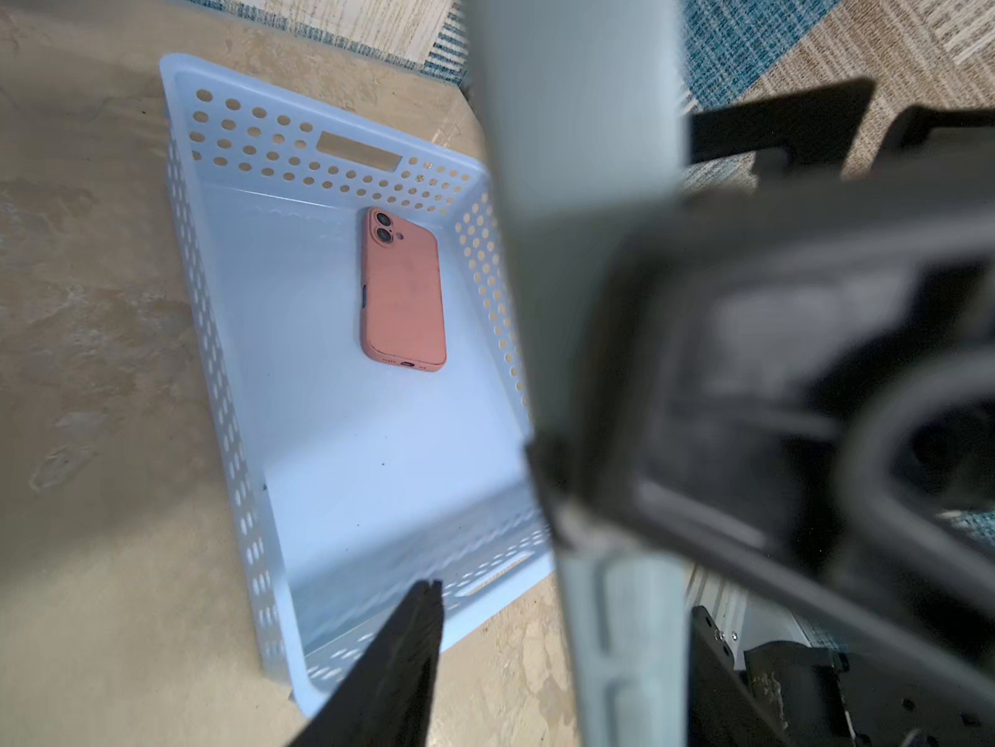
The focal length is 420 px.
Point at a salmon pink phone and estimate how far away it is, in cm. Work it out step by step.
Position in the image: (403, 290)
Edge pixels: (360, 289), (442, 289)
Size in the image = 442 − 360 = 82 px
Real size ≈ 7.4 cm
Distance from the camera = focal length × real size / size in the image = 420 × 7.4 / 82 = 37.9 cm
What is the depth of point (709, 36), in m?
0.489
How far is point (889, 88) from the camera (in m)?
0.420
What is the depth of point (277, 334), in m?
0.283
